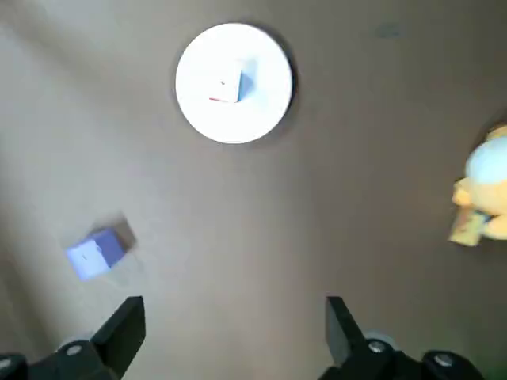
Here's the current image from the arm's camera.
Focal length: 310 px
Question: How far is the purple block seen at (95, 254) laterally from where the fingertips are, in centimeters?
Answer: 26.3 centimeters left to line up with the purple block seen at (95, 254).

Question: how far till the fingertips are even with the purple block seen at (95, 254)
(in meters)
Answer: Close to 0.352 meters.

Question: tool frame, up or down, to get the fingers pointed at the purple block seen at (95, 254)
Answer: To aim directly at the purple block seen at (95, 254), the end effector must shift, in its own frame, down.

